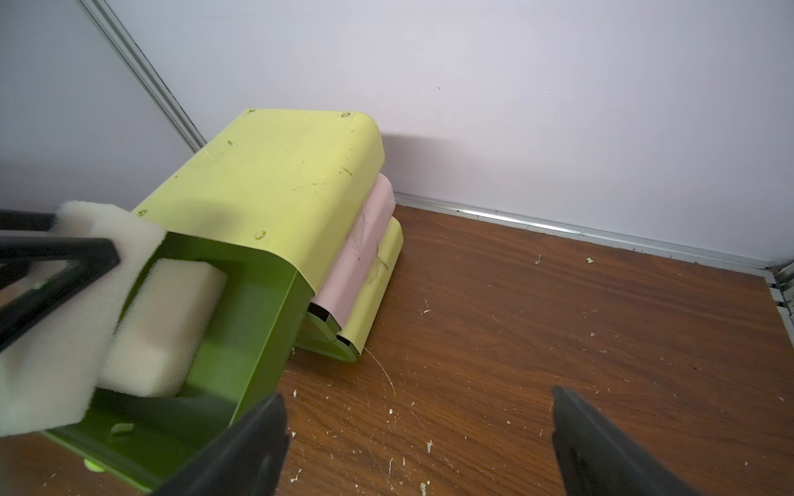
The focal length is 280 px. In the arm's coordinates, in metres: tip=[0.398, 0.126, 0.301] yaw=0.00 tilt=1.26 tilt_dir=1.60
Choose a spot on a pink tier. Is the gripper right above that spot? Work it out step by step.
Pink tier: pixel (364, 240)
Going straight down, the gripper lands: below the image
Gap right in the image ≈ -0.068 m
Gap up in the image ≈ 0.222 m
Image right, in the arm's axes = (cos(yaw), sin(yaw)) = (cos(0.00), sin(0.00)) = (1.000, 0.000)
Image up, in the arm's axes = (-sin(yaw), cos(yaw)) = (0.000, 1.000)
Move = gap right × image right + gap up × image up = -0.068 × (1.000, 0.000) + 0.222 × (0.000, 1.000) = (-0.068, 0.222) m
Target = tip + move = (0.398, 0.126) + (-0.068, 0.222) = (0.330, 0.348) m
Length of the move = √((-0.068)² + 0.222²) = 0.232 m
Lined up (within 0.02 m)? 0.232 ≥ 0.02, so no
